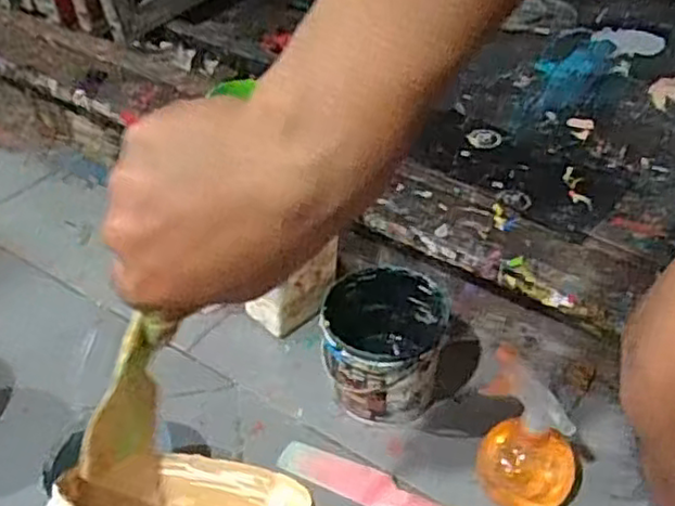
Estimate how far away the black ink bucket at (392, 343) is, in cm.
77.9
